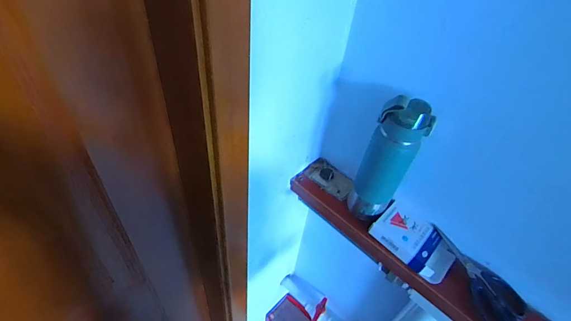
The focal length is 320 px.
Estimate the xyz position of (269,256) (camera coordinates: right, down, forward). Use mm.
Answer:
(-45, 265, 871)

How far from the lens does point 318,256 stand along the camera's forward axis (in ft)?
3.62

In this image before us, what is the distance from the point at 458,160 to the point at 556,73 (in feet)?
0.76

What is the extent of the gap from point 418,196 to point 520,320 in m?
0.26

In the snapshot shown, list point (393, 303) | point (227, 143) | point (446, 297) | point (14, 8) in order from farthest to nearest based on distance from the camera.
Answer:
1. point (393, 303)
2. point (446, 297)
3. point (227, 143)
4. point (14, 8)

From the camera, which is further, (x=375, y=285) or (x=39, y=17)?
(x=375, y=285)

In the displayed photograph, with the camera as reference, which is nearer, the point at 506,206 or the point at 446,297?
the point at 506,206

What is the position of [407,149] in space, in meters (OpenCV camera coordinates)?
(0.198, -0.019, 0.515)

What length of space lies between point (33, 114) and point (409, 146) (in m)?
0.51

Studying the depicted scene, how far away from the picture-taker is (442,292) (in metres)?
0.56

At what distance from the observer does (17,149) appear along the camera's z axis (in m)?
0.35

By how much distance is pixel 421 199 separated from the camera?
24.42 inches

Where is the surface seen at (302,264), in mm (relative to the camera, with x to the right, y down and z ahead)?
(61, 374, 1138)

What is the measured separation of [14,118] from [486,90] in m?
0.55

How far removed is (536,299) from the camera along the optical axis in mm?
549

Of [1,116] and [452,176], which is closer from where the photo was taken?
[1,116]

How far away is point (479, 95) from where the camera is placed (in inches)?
16.27

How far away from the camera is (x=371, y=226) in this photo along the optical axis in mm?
622

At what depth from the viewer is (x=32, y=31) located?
31.9 cm

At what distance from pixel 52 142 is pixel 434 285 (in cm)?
62.8

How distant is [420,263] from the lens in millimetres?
576

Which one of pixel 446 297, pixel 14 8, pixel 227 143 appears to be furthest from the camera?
pixel 446 297

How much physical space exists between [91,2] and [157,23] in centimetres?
7.1
